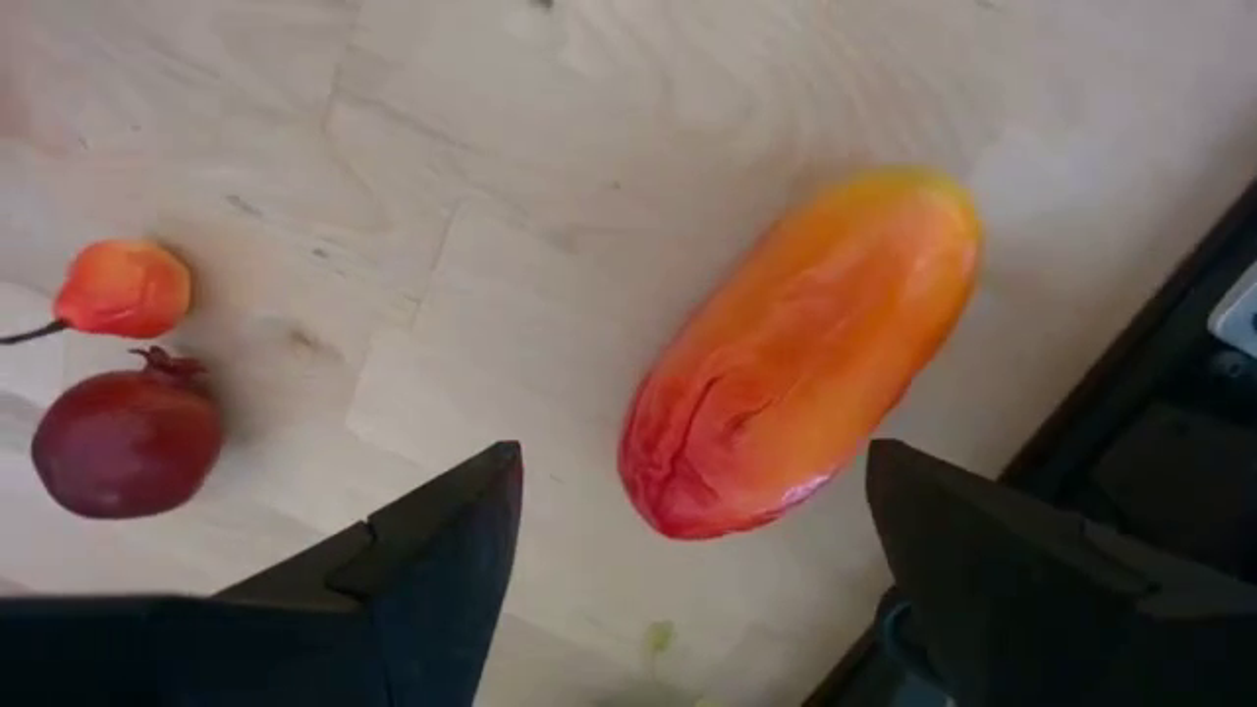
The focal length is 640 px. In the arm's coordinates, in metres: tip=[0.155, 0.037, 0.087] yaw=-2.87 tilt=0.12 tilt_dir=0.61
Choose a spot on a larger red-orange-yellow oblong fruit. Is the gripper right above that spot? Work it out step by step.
Larger red-orange-yellow oblong fruit: at (788, 366)
Where the gripper would land: (697, 347)
Offset right in the image ≈ 0.022 m
Offset up in the image ≈ -0.001 m
Image right, in the arm's axes = (cos(yaw), sin(yaw)) = (cos(-2.87), sin(-2.87)) = (-0.963, -0.268)
Image up, in the arm's axes = (-sin(yaw), cos(yaw)) = (0.268, -0.963)
Move = offset right · image right + offset up · image up = 0.022 · (-0.963, -0.268) + (-0.001) · (0.268, -0.963) = (-0.021, -0.005) m
New position = tip + move = (0.155, 0.037) + (-0.021, -0.005) = (0.134, 0.032) m
Distance to move = √((-0.021)² + (-0.005)²) = 0.022 m
Lined up (within 0.02 m)? 0.022 ≥ 0.02, so no
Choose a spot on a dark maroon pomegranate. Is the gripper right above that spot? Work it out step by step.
Dark maroon pomegranate: at (128, 435)
Where the gripper would land: (697, 347)
Offset right in the image ≈ -0.168 m
Offset up in the image ≈ -0.036 m
Image right, in the arm's axes = (cos(yaw), sin(yaw)) = (cos(-2.87), sin(-2.87)) = (-0.963, -0.268)
Image up, in the arm's axes = (-sin(yaw), cos(yaw)) = (0.268, -0.963)
Move = offset right · image right + offset up · image up = -0.168 · (-0.963, -0.268) + (-0.036) · (0.268, -0.963) = (0.152, 0.080) m
New position = tip + move = (0.155, 0.037) + (0.152, 0.080) = (0.307, 0.117) m
Distance to move = √(0.152² + 0.080²) = 0.172 m
Lined up (within 0.02 m)? 0.172 ≥ 0.02, so no
